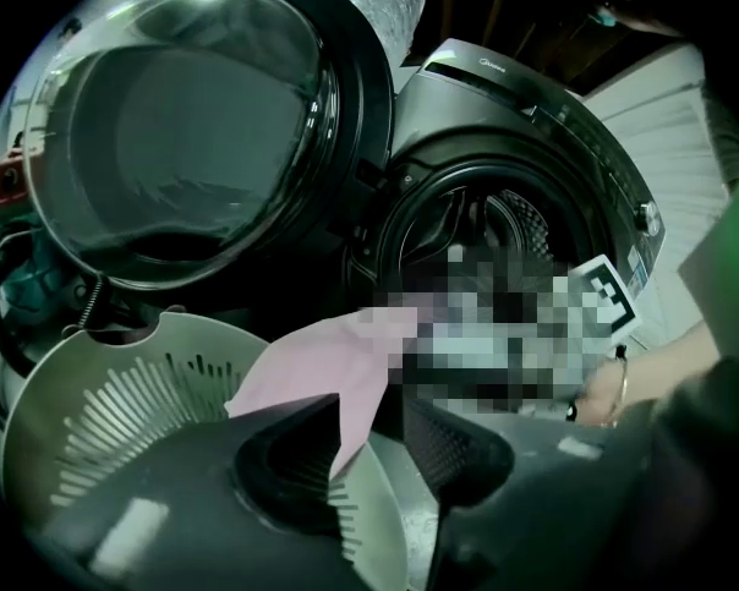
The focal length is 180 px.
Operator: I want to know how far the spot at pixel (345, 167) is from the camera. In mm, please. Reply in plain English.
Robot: From the viewpoint of this photo, the spot at pixel (345, 167) is 195 mm away.
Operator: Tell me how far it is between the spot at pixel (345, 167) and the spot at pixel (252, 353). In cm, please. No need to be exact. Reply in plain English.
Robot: Straight-line distance, the spot at pixel (345, 167) to the spot at pixel (252, 353): 24 cm.
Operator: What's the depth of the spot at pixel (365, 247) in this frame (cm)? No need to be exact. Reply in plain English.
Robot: The spot at pixel (365, 247) sits 32 cm from the camera.
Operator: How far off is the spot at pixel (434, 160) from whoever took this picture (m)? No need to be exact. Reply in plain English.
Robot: Looking through the camera, the spot at pixel (434, 160) is about 0.24 m away.
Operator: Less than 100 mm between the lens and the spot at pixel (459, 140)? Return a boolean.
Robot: false
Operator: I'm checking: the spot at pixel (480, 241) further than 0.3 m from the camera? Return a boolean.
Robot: true
